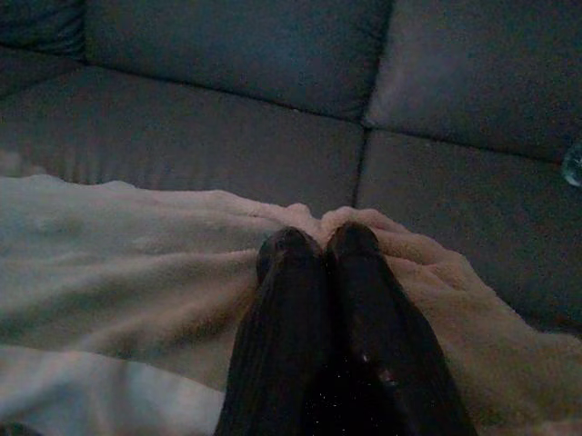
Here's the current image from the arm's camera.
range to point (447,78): 58.0 centimetres
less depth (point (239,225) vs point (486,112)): point (239,225)
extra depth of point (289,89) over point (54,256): 52.4 centimetres
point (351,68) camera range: 61.5 centimetres
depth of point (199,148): 51.2 centimetres
